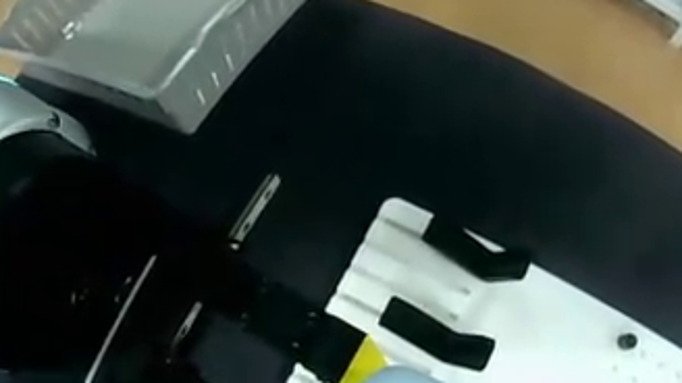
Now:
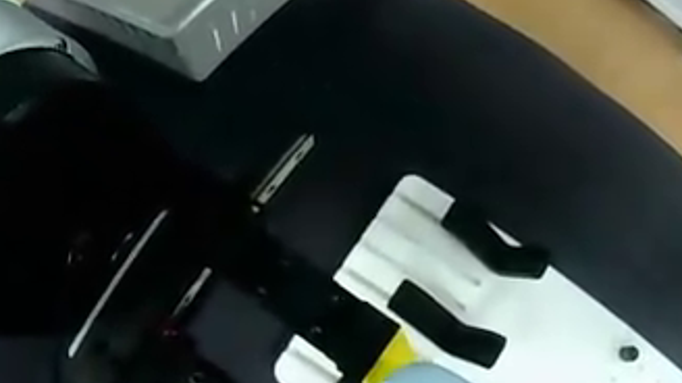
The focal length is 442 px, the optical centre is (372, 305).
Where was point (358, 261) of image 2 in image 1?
[350, 285]
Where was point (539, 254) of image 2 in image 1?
[521, 256]
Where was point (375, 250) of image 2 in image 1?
[365, 273]
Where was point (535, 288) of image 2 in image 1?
[522, 289]
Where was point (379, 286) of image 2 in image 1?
[371, 305]
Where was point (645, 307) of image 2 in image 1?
[639, 293]
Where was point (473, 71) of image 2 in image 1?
[442, 90]
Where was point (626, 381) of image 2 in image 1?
[629, 369]
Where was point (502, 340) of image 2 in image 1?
[490, 342]
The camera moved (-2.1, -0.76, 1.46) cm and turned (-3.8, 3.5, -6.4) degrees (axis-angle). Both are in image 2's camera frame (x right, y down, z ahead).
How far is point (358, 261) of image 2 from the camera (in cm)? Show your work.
Same point in image 1: (350, 285)
Lens distortion: small
With the camera's turn undone = (350, 285) rotated by (3.8, -3.5, 6.4) degrees = (327, 252)
Disparity in x = 327 − 358 = -31 px
Pixels from centre = 327 − 372 = -45 px
Depth = (focal length × move right − pixels from centre × move ahead) / disparity = (442 × (-2.1) − (-45) × 1.46) / (-31) = (-928.2 − (-65.7)) / (-31) = -862.5 / (-31) = 27.8 cm
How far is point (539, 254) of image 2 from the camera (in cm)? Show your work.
Same point in image 1: (521, 256)
Lens distortion: too large to triangulate
Estimated depth ≈ 24.6 cm
